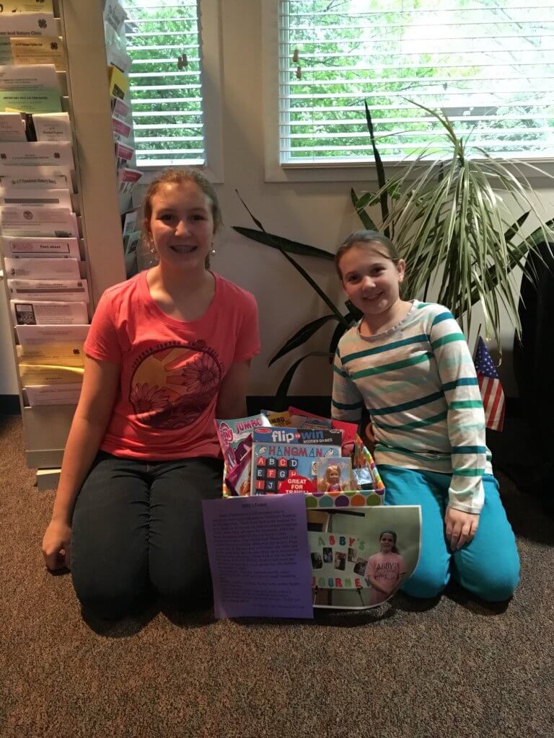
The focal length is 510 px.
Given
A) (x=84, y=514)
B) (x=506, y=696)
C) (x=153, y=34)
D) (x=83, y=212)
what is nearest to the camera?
(x=506, y=696)

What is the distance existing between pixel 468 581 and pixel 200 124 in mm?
1558

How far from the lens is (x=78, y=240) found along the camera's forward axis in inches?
52.8

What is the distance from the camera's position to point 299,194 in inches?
68.2

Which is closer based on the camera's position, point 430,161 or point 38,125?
point 38,125

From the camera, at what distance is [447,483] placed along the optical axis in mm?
1204

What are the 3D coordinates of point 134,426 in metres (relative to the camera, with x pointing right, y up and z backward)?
(-0.35, -0.14, -1.24)

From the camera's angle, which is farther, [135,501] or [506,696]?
[135,501]

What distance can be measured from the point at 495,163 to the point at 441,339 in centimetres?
61

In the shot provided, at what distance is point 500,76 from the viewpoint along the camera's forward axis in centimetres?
165

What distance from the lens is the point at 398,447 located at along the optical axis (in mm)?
1248

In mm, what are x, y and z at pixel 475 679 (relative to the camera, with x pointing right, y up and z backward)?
(367, -573, -944)

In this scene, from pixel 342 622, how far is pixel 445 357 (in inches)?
23.8

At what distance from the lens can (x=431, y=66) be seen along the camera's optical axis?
64.8 inches

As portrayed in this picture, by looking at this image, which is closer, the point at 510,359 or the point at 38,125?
the point at 38,125

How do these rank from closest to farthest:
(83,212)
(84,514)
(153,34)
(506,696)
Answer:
(506,696) < (84,514) < (83,212) < (153,34)

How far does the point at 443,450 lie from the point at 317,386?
809 millimetres

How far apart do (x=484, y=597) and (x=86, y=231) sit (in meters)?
1.30

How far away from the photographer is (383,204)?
154cm

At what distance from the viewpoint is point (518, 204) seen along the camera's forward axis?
1.58m

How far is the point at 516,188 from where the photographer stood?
5.27ft

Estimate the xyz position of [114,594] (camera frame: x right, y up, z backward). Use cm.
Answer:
(-33, -46, -103)

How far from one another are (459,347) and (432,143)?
3.02ft
